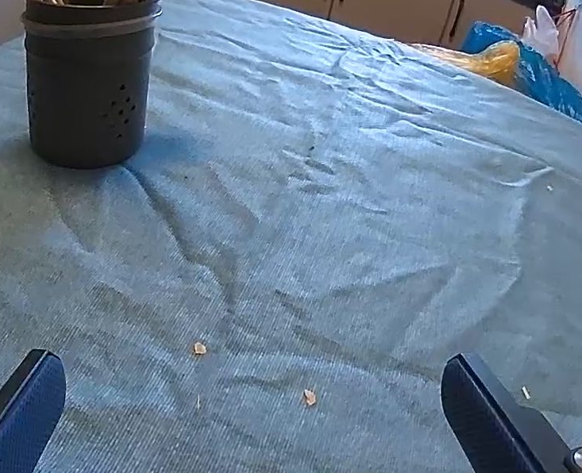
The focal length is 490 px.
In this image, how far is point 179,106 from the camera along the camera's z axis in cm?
34.6

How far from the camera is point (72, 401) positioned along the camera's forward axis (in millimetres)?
162

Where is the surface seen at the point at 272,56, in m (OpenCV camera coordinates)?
(-0.016, -0.177, 0.459)

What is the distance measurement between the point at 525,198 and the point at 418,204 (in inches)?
4.58

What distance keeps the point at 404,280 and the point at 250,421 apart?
121mm

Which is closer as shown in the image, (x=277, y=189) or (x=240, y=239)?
(x=240, y=239)

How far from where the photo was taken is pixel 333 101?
1.350 feet

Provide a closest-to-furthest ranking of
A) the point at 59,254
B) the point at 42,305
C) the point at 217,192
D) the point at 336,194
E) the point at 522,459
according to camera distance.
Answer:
the point at 522,459, the point at 42,305, the point at 59,254, the point at 217,192, the point at 336,194

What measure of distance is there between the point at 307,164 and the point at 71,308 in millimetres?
185

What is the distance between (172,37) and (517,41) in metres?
0.787

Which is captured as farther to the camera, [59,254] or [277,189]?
[277,189]

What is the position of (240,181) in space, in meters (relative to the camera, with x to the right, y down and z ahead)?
(-0.030, -0.033, 0.291)

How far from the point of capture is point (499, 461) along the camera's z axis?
8.5cm

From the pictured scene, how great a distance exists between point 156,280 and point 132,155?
0.103 meters

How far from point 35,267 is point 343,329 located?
147 mm

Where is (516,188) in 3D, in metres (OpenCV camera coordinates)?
(0.188, -0.038, 0.373)

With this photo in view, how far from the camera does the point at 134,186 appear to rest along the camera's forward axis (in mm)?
265

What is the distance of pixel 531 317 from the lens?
0.260 meters

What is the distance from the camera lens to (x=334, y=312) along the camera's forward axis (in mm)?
231

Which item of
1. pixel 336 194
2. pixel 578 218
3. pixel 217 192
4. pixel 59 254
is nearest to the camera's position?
pixel 59 254

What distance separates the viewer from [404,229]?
0.294m

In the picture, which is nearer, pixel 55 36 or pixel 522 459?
pixel 522 459

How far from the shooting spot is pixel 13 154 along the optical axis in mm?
260
